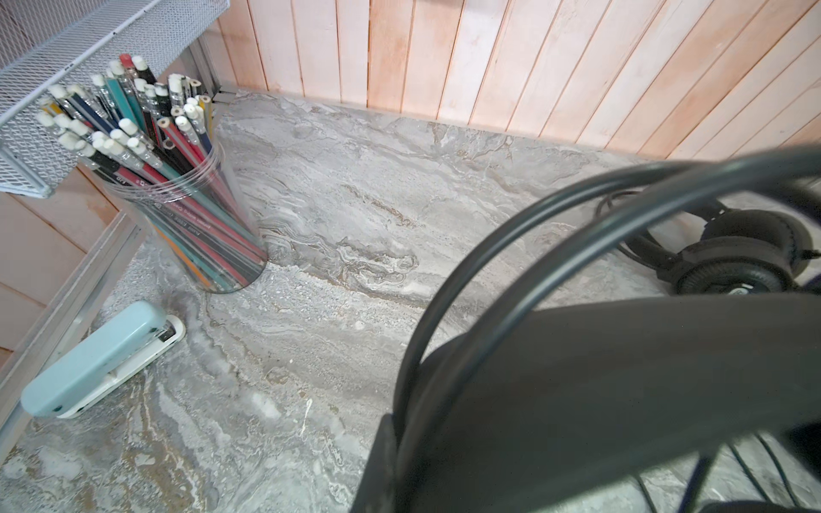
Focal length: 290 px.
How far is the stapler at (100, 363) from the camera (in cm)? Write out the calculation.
Physical size: about 4.9 cm
Edges: (83, 340), (118, 386)
Size in pixels = sqrt((118 - 83)^2 + (386 - 340)^2) = 58 px
Depth = focal length * physical size / size in pixels = 290 * 4.9 / 58 = 24.5 cm
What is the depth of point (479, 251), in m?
0.08
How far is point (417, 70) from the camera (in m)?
0.50
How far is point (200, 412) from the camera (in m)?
0.26
